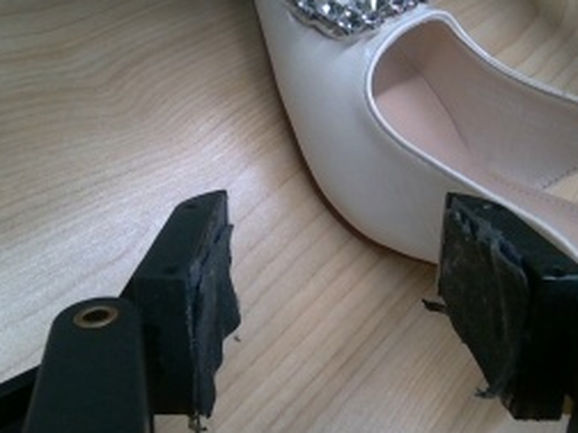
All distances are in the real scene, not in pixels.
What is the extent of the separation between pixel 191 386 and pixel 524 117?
6.22 inches

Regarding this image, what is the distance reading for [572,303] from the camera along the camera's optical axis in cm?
7.0

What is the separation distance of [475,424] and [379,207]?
83mm

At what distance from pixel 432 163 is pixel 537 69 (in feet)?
0.597

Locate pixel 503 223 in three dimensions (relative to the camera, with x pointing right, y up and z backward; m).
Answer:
(0.037, -0.001, -0.087)

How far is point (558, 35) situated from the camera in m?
0.306

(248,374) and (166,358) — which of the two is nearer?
(166,358)

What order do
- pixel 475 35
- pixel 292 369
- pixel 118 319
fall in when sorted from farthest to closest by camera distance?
pixel 475 35 → pixel 292 369 → pixel 118 319

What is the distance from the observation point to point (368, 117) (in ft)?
0.505

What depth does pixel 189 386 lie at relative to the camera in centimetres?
7.5

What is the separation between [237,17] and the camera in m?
0.198

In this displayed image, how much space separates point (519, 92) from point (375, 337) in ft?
0.334

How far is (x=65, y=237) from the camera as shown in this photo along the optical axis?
0.137m

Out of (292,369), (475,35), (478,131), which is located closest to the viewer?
(292,369)

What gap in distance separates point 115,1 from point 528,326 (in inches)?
6.68

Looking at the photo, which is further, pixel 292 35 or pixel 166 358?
pixel 292 35

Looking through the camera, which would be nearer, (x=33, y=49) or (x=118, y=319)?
(x=118, y=319)

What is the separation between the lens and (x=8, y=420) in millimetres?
67

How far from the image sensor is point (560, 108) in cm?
17.1

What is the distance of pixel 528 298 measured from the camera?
2.80 inches

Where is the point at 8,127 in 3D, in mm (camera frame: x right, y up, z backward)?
(-81, 26, -143)

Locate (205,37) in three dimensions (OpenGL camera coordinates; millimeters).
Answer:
(-31, 67, -187)

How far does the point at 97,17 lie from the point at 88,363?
145 millimetres
